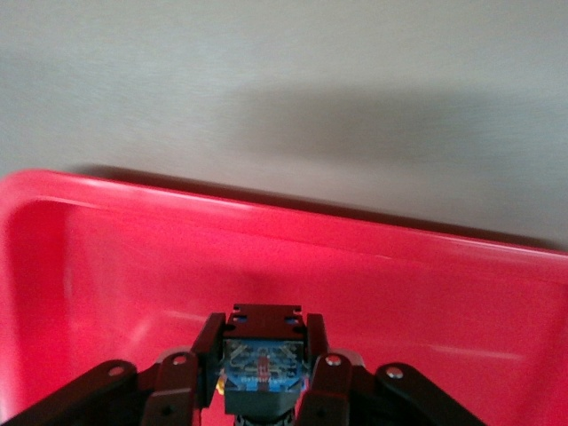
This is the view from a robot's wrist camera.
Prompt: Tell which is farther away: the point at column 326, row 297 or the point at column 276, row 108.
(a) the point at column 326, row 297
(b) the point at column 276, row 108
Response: (a) the point at column 326, row 297

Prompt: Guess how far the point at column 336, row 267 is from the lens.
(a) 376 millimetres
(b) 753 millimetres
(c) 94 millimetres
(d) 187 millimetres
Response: (d) 187 millimetres

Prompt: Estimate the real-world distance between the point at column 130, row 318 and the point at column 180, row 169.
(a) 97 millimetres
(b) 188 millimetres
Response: (a) 97 millimetres

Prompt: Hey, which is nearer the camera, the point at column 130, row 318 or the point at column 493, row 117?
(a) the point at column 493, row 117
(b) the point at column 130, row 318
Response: (a) the point at column 493, row 117

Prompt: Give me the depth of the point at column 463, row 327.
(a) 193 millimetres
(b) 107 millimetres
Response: (a) 193 millimetres

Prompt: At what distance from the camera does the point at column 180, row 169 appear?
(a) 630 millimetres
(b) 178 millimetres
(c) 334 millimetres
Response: (b) 178 millimetres

